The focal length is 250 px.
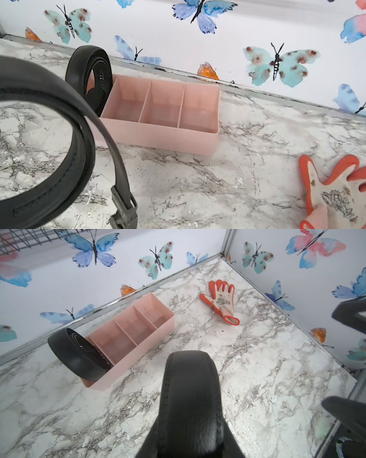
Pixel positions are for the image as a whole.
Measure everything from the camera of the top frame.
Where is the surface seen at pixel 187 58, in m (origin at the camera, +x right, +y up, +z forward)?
(0.008, 0.132, 0.621)

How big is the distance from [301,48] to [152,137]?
35.4 centimetres

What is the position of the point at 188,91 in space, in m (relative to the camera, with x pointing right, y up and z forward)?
(0.009, 0.044, 0.513)

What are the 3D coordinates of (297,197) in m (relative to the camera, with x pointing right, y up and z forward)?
(0.193, -0.132, 0.442)

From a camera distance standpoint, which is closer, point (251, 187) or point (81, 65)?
point (81, 65)

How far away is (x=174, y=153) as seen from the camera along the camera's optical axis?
1.572 feet

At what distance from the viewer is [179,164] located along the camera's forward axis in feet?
1.524

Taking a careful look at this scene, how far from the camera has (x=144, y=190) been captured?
0.427 metres

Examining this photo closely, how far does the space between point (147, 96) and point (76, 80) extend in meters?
0.144

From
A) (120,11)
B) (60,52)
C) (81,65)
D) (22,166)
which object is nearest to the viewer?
(81,65)

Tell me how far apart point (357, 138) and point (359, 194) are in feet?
0.472

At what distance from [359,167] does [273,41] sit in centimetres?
27.6

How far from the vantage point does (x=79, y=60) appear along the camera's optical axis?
1.310ft

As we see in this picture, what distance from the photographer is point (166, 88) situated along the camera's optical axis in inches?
20.22

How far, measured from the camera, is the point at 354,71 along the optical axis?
1.754 feet

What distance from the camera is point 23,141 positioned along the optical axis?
471 millimetres

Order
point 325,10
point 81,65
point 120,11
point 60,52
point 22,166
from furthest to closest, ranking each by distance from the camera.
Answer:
1. point 60,52
2. point 120,11
3. point 325,10
4. point 22,166
5. point 81,65

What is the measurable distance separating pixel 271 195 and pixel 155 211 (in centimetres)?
20.2

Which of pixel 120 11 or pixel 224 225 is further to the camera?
pixel 120 11

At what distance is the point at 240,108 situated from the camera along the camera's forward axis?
56.5 centimetres

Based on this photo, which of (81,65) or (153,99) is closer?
(81,65)

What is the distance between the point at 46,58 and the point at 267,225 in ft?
2.085

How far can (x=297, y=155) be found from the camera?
1.628ft
